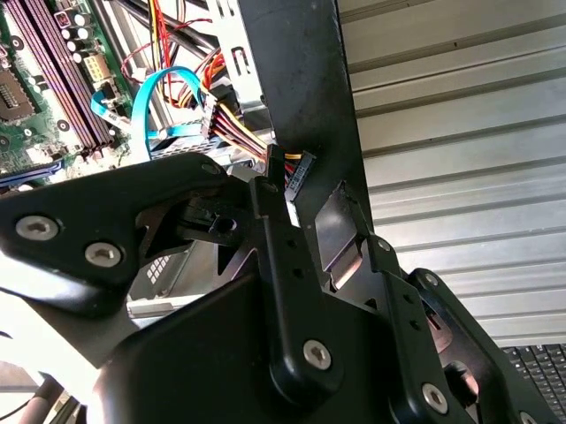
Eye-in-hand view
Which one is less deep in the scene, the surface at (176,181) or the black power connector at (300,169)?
the surface at (176,181)

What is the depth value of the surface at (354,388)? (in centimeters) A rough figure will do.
7 centimeters

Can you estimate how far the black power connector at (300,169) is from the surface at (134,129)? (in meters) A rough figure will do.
0.08 meters

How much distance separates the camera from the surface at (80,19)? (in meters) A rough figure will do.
0.28 meters

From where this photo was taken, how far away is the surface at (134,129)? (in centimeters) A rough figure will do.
15 centimeters

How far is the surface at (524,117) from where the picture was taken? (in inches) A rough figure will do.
12 inches

